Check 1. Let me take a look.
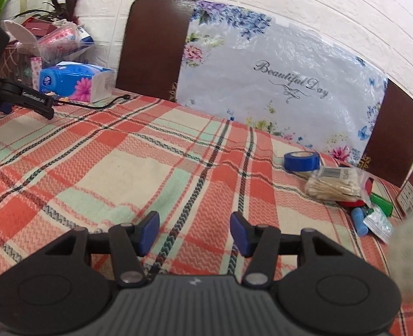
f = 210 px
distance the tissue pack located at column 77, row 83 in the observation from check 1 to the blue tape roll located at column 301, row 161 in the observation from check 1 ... 36.7 centimeters
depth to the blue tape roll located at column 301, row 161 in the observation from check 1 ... 26.3 centimeters
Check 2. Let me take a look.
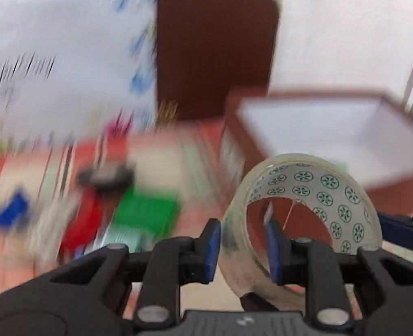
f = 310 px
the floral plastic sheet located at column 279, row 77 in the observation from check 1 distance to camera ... 37.4 centimeters
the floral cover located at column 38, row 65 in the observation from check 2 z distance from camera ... 35.5 centimeters
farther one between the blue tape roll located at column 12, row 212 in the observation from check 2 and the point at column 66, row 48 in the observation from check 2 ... the point at column 66, row 48 in the observation from check 2
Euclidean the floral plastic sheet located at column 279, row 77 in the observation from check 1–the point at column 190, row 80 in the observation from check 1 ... 18.1 centimeters
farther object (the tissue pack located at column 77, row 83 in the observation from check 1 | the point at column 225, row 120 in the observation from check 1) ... the point at column 225, row 120 in the observation from check 1
